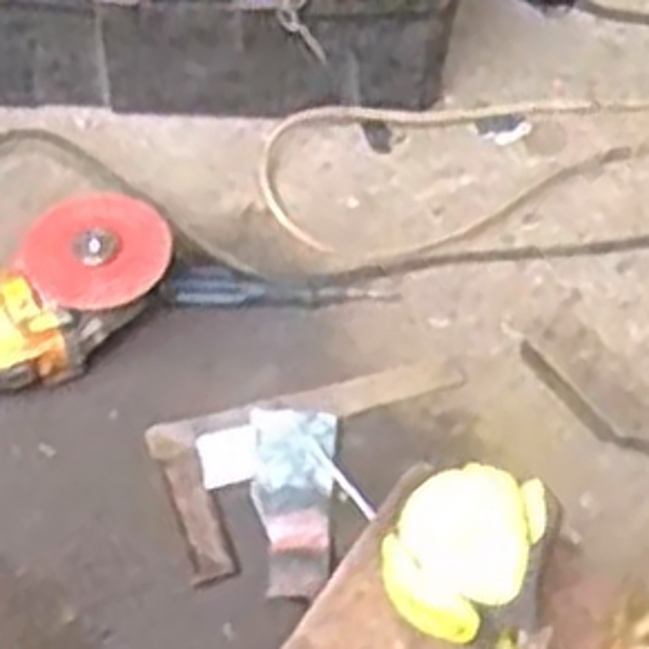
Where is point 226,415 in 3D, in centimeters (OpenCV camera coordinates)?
(-6.4, 5.9, 97.0)

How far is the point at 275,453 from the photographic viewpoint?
95.2 cm

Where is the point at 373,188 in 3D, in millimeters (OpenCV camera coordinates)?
(35, -99, 1101)

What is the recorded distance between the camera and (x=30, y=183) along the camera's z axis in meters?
1.11

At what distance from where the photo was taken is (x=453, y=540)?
0.59 meters

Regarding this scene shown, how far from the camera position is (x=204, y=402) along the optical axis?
0.97 metres

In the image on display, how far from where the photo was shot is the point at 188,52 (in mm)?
1060

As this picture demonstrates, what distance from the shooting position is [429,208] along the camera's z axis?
109.4cm

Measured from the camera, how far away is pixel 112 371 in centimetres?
98.3

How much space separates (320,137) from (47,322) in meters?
0.28

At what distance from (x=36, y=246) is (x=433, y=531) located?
17.67 inches

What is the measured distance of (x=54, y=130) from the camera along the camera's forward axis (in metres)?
1.12

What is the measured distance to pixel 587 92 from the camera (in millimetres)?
1168

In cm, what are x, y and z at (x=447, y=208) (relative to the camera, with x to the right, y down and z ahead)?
(8.8, -8.4, 109.4)

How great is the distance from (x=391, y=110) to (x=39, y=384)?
13.85 inches
